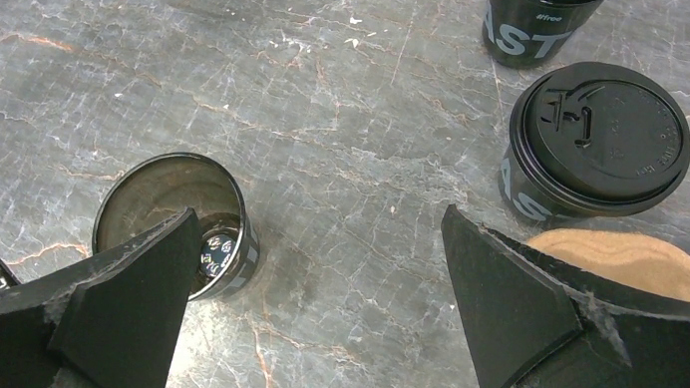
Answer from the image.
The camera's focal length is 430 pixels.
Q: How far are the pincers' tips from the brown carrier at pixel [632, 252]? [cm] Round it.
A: Around 18 centimeters, I'd say.
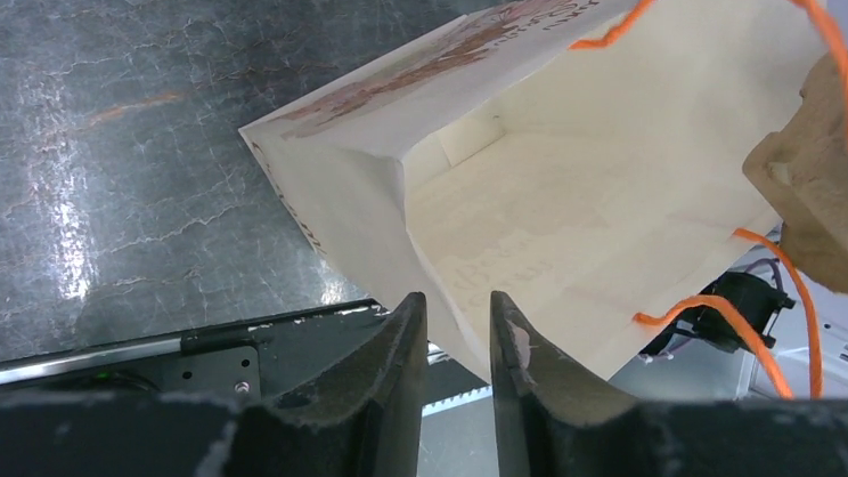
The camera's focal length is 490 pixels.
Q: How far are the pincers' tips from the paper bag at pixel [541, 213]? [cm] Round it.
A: Around 17 centimeters, I'd say.
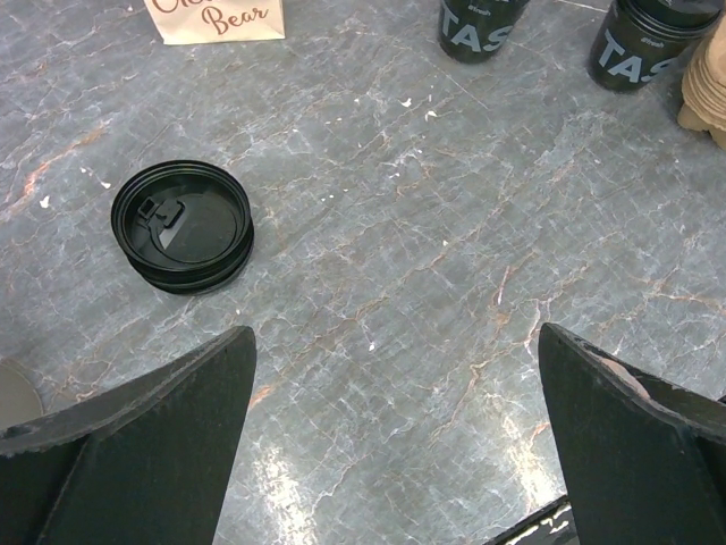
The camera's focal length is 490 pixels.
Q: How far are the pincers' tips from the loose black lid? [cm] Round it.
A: Around 26 centimeters, I'd say.
